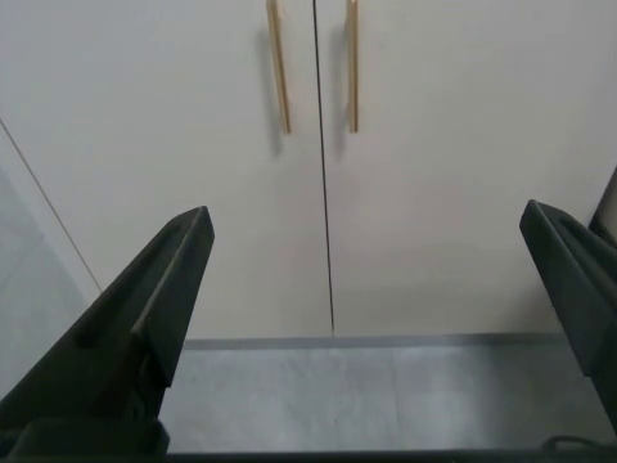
(1) Who is nearer to the camera, point x=268, y=34 or point x=247, y=283? Answer in a sentence.
Solution: The closer one is point x=268, y=34.
(2) Depth to point x=247, y=66, please. In centimetres, please. Tell me briefly.
Solution: Maybe 47.2 centimeters.
(3) Guess how far point x=487, y=308 is from the lens. In centimetres, please. Tell me briefly.
Solution: 73.0 centimeters from the camera.
(4) What's the 3D distance point x=487, y=308 to point x=268, y=34 (centimetres)? Tell me briefly.
Solution: About 58.0 centimeters apart.
(5) what is distance between point x=157, y=116 and point x=149, y=215
In centimetres, please. Tell me briefly.
Solution: 16.1 centimeters or so.
(6) How far apart are point x=334, y=441 and point x=247, y=66 in real space, point to point (centimetres)? Tell me briefly.
Solution: ~64.8 centimeters
(7) i need the depth for point x=157, y=116
In centimetres, please. Answer in a sentence.
Solution: Point x=157, y=116 sits about 51.7 centimeters away.
(8) Give me the depth of point x=334, y=441. In centimetres, please. Tell me briefly.
Solution: Roughly 75.5 centimeters from the viewpoint.
